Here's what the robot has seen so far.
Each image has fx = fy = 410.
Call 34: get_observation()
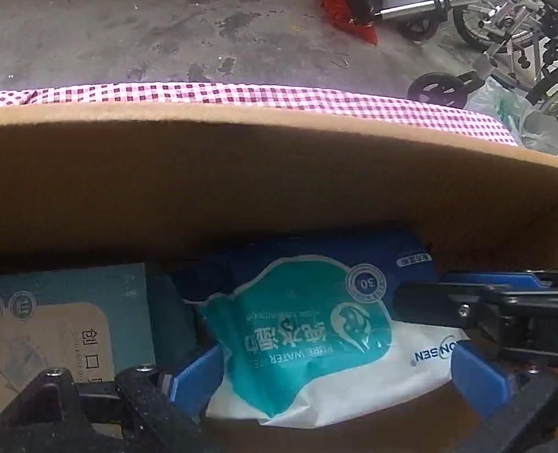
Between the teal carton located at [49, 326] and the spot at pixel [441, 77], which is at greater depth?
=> the spot at pixel [441, 77]
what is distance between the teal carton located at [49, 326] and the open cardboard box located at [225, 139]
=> roughly 125 millimetres
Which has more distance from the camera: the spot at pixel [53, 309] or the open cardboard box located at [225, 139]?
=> the spot at pixel [53, 309]
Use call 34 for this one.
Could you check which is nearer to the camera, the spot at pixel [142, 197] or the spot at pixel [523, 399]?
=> the spot at pixel [523, 399]
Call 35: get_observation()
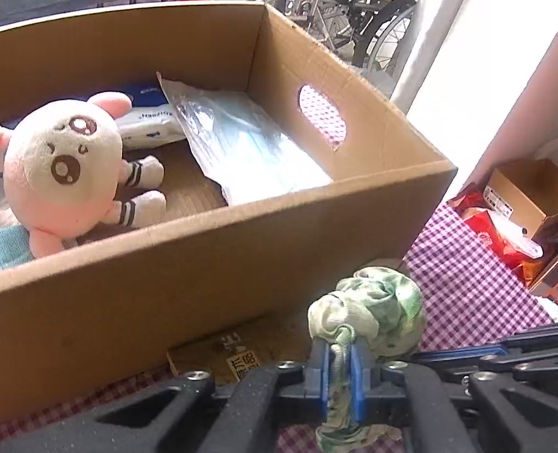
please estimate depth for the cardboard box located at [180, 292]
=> roughly 190 millimetres
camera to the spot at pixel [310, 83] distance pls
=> roughly 369 millimetres
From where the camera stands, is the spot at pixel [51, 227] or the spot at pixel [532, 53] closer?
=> the spot at pixel [51, 227]
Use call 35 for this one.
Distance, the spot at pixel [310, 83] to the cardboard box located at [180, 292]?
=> roughly 255 millimetres
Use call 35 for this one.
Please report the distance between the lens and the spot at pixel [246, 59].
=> roughly 439 millimetres
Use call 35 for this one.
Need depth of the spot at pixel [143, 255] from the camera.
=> roughly 159 millimetres
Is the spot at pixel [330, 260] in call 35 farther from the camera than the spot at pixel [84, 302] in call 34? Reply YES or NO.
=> YES
